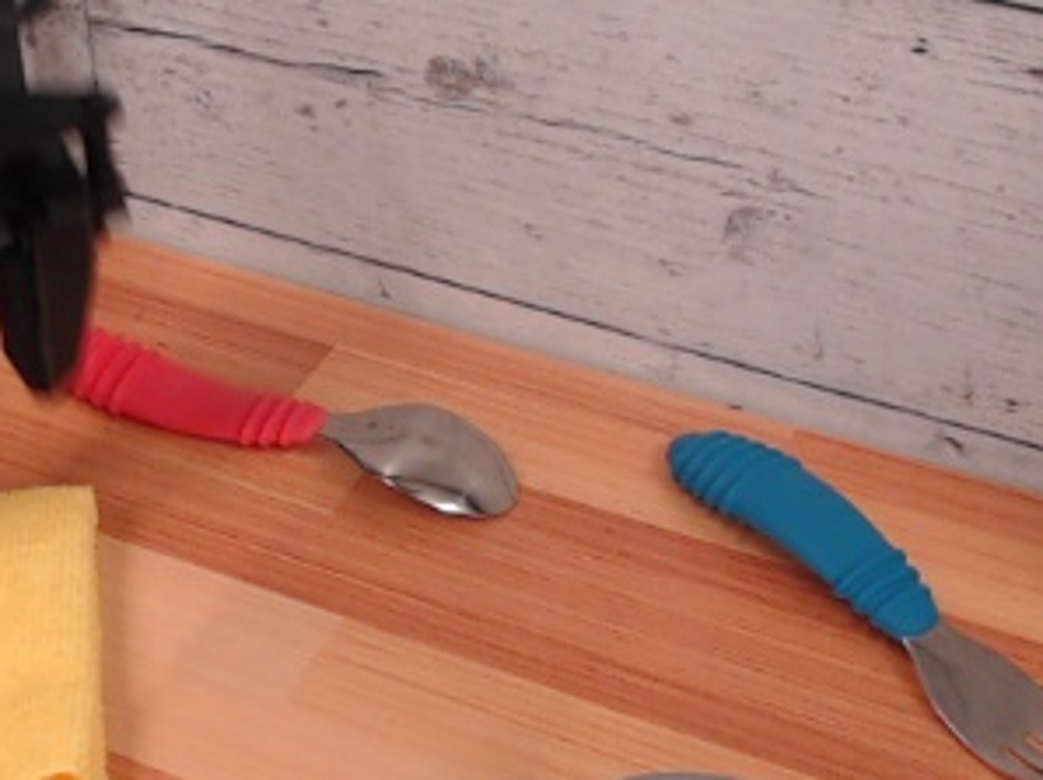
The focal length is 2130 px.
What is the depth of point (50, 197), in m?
0.473
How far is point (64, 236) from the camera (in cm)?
48.0
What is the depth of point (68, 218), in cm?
47.7
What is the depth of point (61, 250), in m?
0.482
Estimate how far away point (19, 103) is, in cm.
47.2
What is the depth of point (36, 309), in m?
0.494
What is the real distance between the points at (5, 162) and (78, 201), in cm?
2.5
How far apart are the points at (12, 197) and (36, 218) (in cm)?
1.0
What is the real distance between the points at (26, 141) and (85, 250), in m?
0.030
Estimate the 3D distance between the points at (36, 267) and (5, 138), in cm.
3.3
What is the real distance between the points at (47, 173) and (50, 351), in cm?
4.3
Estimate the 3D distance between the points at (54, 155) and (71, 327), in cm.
4.1
